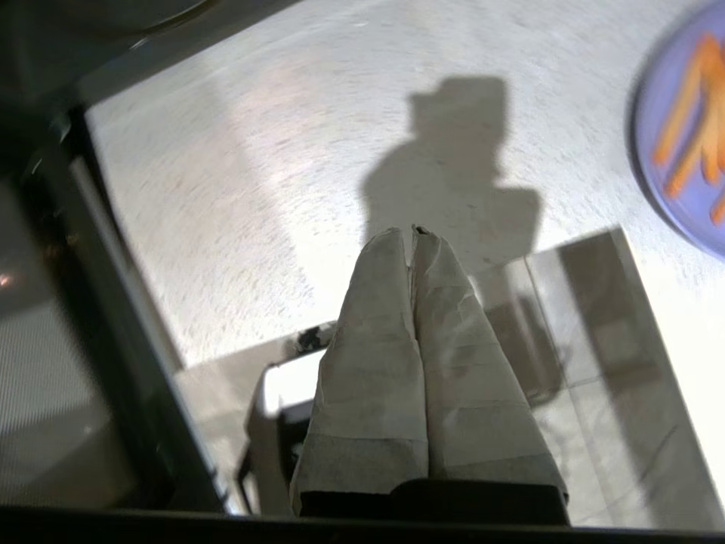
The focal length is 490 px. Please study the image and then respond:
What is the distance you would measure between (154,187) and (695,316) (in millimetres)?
437

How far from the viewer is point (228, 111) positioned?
0.402 m

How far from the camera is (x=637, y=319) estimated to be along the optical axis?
347 millimetres

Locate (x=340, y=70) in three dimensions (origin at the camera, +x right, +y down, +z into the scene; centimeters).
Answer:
(-1.7, -15.7, 37.8)

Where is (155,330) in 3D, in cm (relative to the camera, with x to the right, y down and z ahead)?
(-18.4, 5.2, 42.8)

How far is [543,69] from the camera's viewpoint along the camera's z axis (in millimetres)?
344

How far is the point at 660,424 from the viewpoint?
0.352 m

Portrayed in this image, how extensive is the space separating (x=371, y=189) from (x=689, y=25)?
0.787 feet

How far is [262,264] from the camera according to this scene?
0.401m

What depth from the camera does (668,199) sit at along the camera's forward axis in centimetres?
32.9

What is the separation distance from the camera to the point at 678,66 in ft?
1.058

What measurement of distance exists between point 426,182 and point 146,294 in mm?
264

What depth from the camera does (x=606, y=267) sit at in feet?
1.136

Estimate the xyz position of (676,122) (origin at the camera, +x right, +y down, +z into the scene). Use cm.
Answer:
(21.2, -10.1, 32.5)

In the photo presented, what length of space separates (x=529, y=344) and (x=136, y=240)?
1.130 feet

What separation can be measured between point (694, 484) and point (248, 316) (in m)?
0.363

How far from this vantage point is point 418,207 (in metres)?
0.370

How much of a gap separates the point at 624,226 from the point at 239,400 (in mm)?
335
